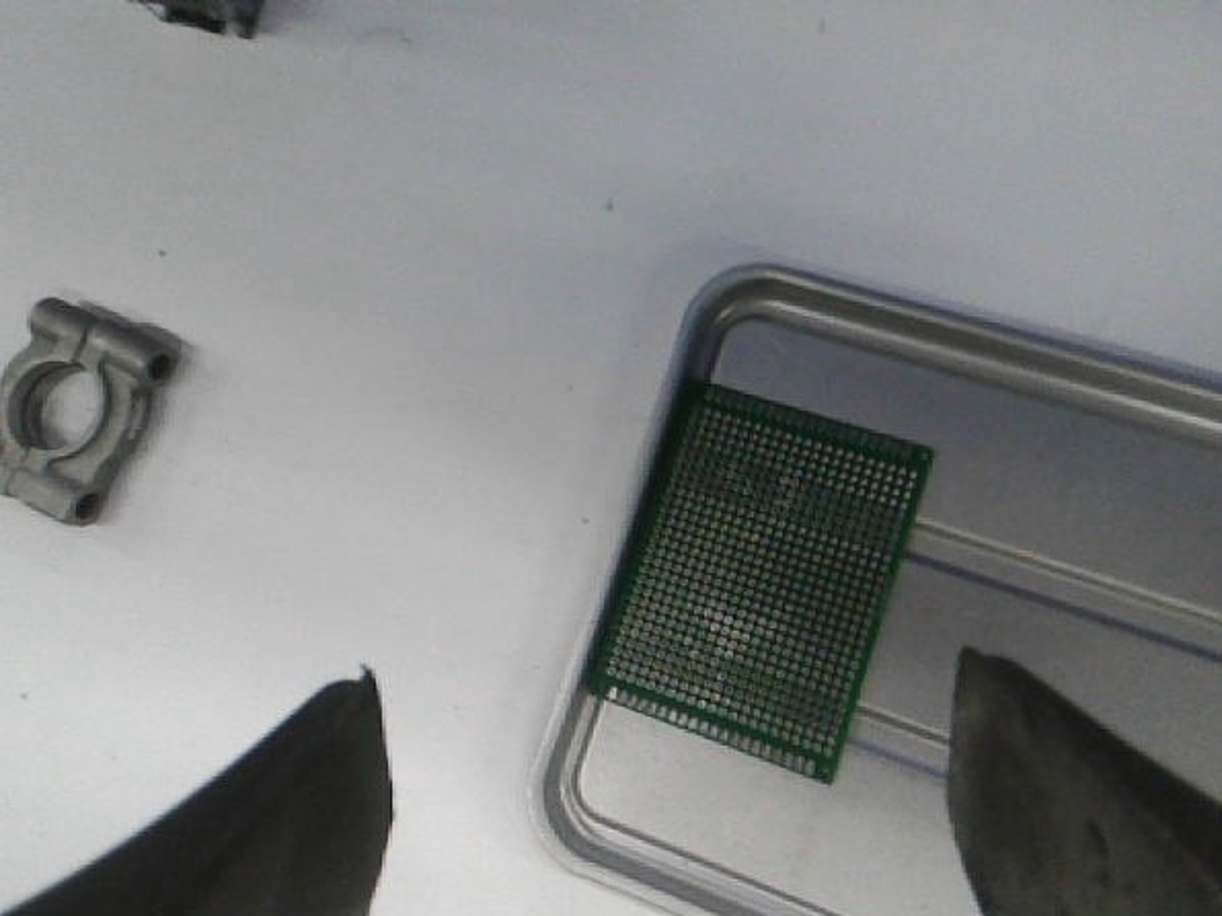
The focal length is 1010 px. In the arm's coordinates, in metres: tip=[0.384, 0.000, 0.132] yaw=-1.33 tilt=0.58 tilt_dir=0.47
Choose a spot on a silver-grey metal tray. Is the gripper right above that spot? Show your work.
Silver-grey metal tray: pixel (1114, 535)
Where the gripper would land: (748, 709)
Offset right in the image ≈ 0.084 m
Offset up in the image ≈ 0.038 m
Image right, in the arm's axes = (cos(yaw), sin(yaw)) = (cos(-1.33), sin(-1.33)) = (0.238, -0.971)
Image up, in the arm's axes = (-sin(yaw), cos(yaw)) = (0.971, 0.238)
Move = offset right * image right + offset up * image up = 0.084 * (0.238, -0.971) + 0.038 * (0.971, 0.238) = (0.057, -0.073) m
Goal = tip + move = (0.384, 0.000) + (0.057, -0.073) = (0.441, -0.073) m
Distance to move = sqrt(0.057^2 + (-0.073)^2) = 0.093 m
Lined up (within 0.02 m)? 0.093 >= 0.02, so no
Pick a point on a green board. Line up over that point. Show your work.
Green board: pixel (767, 543)
Where the gripper would land: (748, 709)
Offset right in the image ≈ 0.006 m
Offset up in the image ≈ 0.039 m
Image right, in the arm's axes = (cos(yaw), sin(yaw)) = (cos(-1.33), sin(-1.33)) = (0.238, -0.971)
Image up, in the arm's axes = (-sin(yaw), cos(yaw)) = (0.971, 0.238)
Move = offset right * image right + offset up * image up = 0.006 * (0.238, -0.971) + 0.039 * (0.971, 0.238) = (0.039, 0.003) m
Goal = tip + move = (0.384, 0.000) + (0.039, 0.003) = (0.423, 0.003) m
Distance to move = sqrt(0.039^2 + 0.003^2) = 0.039 m
Lined up before the move (within 0.02 m)? 0.039 >= 0.02, so no
